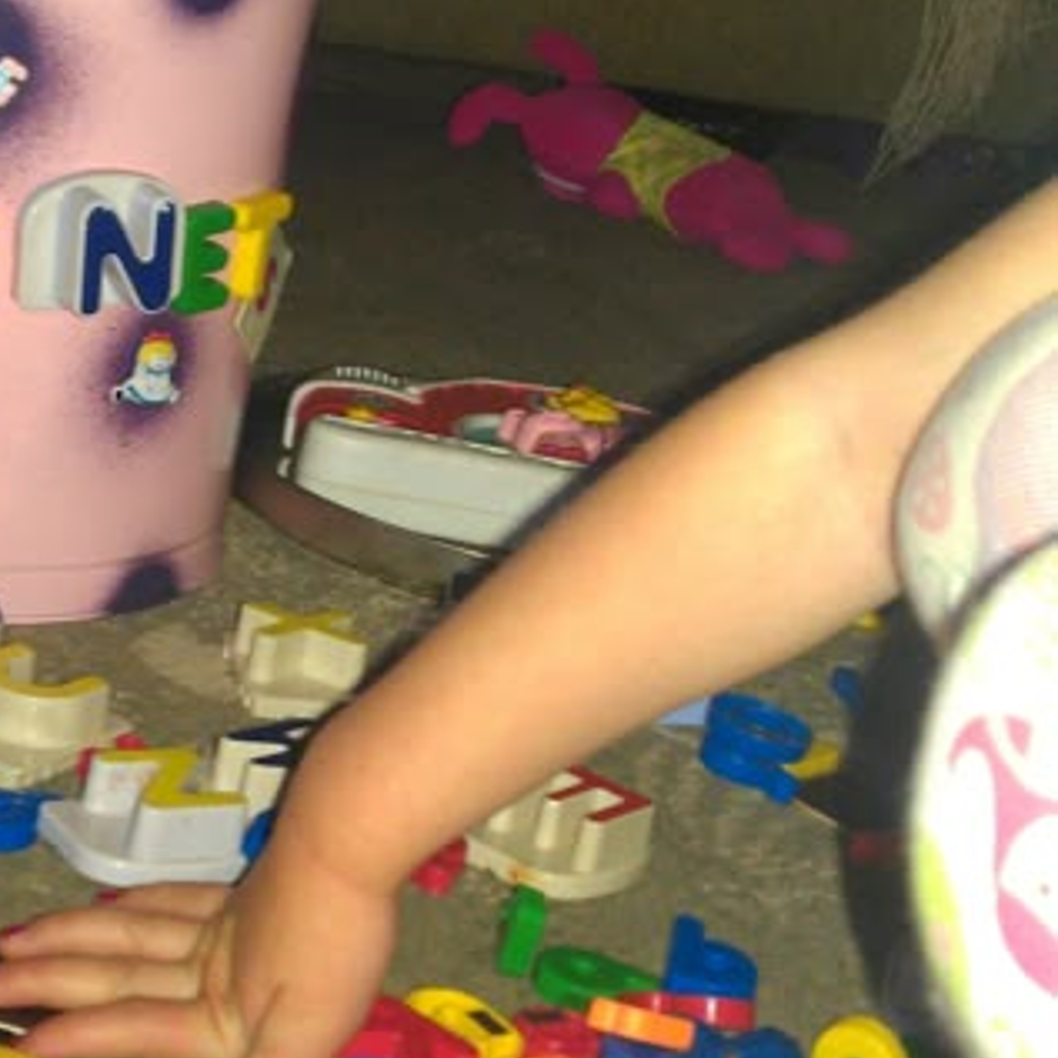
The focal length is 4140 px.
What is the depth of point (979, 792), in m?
0.870
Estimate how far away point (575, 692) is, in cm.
96.2
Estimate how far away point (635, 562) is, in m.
0.951
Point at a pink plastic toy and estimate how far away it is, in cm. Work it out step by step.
Location: (642, 165)
Edge pixels: (472, 88), (846, 258)
Apparent size = √((846 − 472)² + (258 − 88)²) = 411 px
Actual size ≈ 18.0 cm
Distance = focal length × actual size ÷ apparent size = 4140 × 18.0 ÷ 411 = 181.3 cm
